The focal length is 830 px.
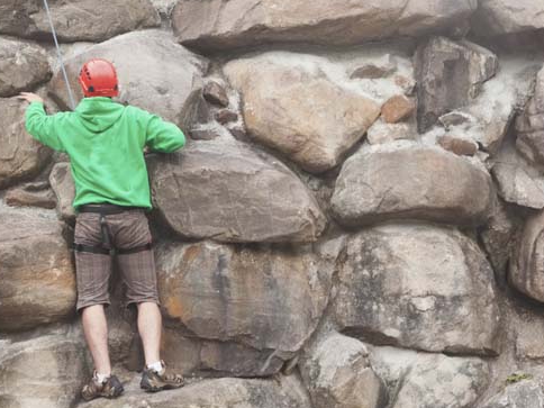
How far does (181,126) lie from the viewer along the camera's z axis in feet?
16.5

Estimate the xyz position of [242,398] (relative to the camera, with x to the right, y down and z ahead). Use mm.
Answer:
(-160, 1047, 4465)

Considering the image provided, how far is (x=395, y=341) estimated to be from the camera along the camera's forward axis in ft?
15.6

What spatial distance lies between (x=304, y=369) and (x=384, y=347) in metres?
0.49

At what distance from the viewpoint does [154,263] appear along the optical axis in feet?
15.6

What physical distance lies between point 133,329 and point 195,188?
2.87ft

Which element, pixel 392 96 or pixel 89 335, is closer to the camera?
pixel 89 335

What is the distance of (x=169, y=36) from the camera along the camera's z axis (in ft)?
18.4

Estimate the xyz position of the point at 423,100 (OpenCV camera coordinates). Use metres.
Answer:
(0.98, -0.67, 5.35)

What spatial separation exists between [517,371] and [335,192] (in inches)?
59.4

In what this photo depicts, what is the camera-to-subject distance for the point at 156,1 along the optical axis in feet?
19.2

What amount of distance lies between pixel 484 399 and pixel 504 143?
1.68m

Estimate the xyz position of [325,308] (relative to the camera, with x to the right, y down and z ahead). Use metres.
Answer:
(0.32, 0.62, 4.91)

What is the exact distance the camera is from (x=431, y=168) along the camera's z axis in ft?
16.0

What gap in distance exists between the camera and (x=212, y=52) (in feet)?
18.2

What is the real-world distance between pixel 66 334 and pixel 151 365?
0.59 metres

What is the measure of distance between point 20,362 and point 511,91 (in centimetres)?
344

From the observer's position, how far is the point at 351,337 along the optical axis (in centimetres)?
483

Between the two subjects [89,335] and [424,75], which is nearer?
[89,335]

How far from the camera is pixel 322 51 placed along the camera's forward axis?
549cm
